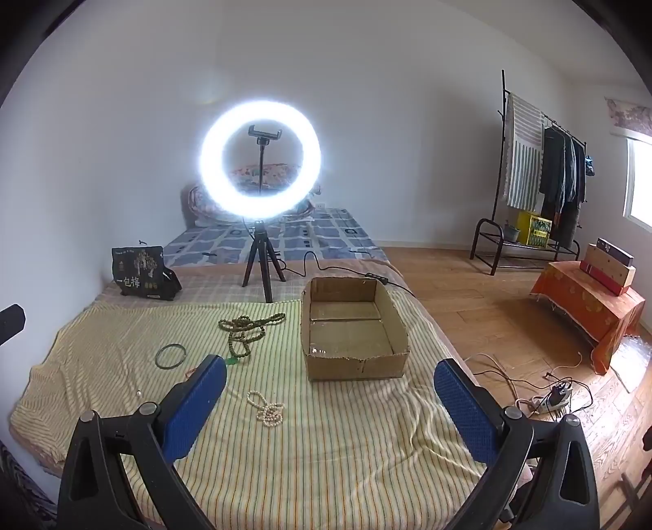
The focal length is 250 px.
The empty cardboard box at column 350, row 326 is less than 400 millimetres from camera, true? no
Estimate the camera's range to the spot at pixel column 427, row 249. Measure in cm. 202.3 centimetres
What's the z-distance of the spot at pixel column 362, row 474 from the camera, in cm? 24.6 centimetres
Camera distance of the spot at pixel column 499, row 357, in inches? 33.9 inches
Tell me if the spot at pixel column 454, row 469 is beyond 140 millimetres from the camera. yes
